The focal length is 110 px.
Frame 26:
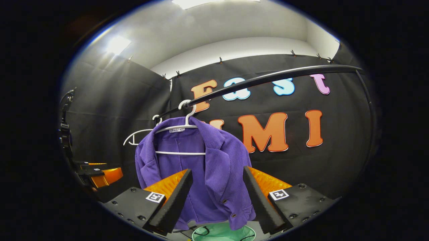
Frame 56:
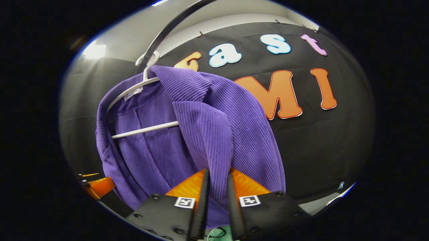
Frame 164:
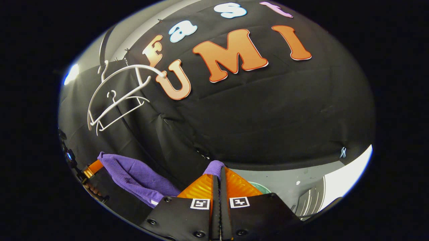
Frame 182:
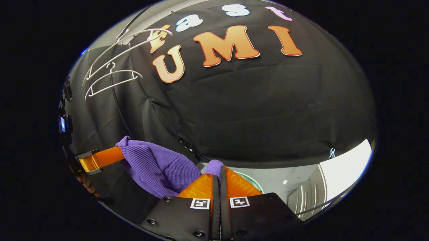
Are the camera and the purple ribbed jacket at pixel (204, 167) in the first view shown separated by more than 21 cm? yes
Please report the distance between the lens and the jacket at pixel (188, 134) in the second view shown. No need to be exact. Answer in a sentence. It's roughly 13 cm from the lens.
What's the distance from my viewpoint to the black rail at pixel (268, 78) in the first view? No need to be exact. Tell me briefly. Looks like 17 cm.
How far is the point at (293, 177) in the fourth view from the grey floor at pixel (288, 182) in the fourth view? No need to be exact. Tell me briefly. Around 9 cm, point to point.
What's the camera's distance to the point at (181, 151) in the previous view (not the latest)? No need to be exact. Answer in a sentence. Its depth is about 114 cm.
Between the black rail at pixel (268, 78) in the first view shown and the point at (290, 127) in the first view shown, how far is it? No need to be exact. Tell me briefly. Roughly 71 cm in a straight line.
